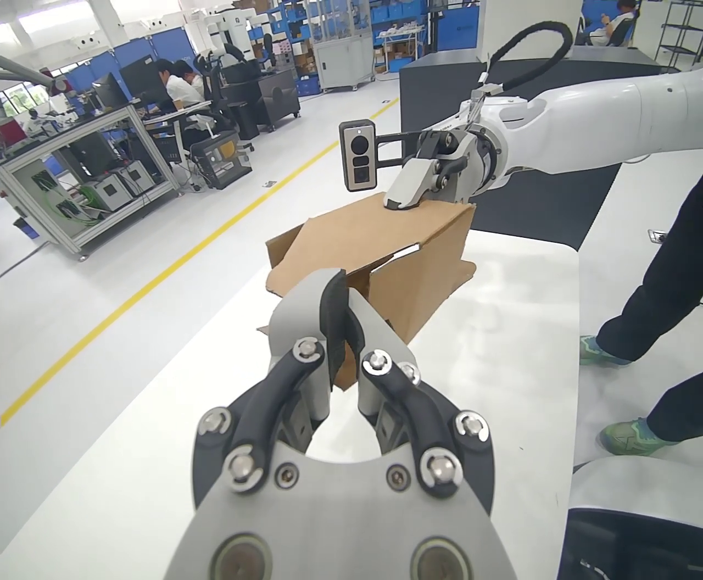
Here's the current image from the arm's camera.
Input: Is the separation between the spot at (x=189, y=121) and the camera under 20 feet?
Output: yes
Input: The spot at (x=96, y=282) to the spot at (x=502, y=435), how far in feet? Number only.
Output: 8.7
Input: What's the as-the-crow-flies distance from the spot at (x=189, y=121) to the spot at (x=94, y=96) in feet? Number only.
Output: 2.9
